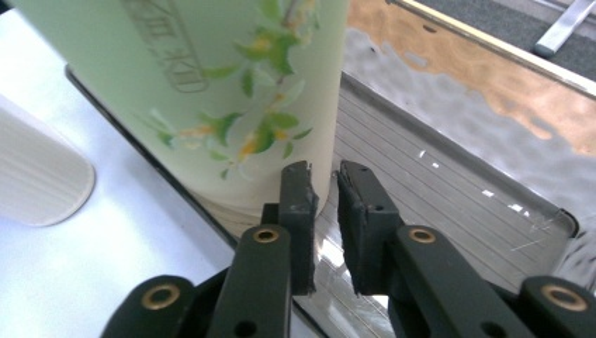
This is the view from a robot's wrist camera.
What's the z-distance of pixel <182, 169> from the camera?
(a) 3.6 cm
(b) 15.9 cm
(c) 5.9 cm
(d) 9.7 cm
(d)
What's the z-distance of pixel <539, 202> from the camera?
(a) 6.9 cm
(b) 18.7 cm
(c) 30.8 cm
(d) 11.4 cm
(b)
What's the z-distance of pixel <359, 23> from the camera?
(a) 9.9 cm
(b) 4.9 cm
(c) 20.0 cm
(c)
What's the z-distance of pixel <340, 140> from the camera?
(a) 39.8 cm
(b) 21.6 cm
(b)
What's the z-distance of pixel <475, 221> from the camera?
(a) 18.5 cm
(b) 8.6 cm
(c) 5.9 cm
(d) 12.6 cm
(a)
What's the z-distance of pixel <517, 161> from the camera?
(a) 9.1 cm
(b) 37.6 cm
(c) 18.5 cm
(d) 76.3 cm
(c)
